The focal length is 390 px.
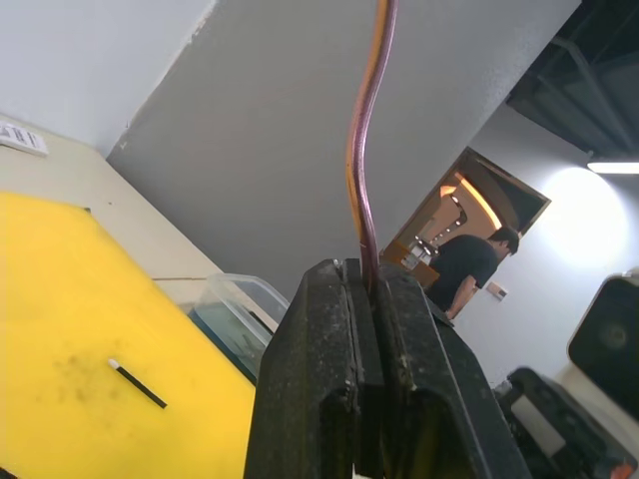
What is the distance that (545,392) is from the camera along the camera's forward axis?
14.0cm

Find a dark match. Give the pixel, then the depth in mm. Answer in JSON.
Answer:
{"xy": [138, 383], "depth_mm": 271}

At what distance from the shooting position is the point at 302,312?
0.068 m

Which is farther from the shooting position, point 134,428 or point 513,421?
point 134,428

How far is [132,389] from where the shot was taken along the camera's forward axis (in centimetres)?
26.7

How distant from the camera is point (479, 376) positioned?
61 mm

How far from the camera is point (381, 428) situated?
2.43 inches

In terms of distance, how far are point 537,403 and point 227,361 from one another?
299mm

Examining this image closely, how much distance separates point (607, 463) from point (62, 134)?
2.715 feet

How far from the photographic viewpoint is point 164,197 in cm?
76.4

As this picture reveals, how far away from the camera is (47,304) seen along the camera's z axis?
0.926 ft

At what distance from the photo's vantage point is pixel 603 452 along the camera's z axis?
0.123 meters

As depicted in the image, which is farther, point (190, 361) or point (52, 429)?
point (190, 361)

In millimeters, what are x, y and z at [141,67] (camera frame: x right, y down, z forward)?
(-334, -323, 723)

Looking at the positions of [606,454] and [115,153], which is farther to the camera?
[115,153]

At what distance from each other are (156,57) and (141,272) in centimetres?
50.5

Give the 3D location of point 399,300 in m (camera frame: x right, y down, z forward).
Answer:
(0.014, 0.010, 0.069)

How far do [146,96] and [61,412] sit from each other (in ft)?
2.305
